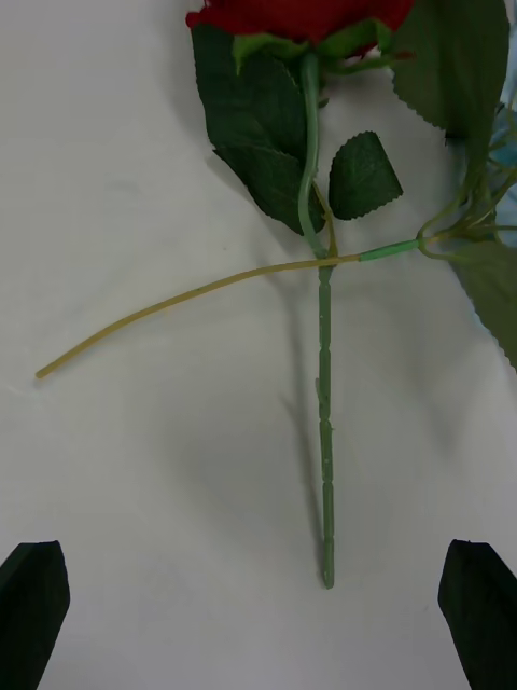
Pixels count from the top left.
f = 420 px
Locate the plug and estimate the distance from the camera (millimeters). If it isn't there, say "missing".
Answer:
missing
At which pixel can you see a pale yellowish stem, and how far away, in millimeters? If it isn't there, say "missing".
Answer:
(184, 298), 190 millimetres
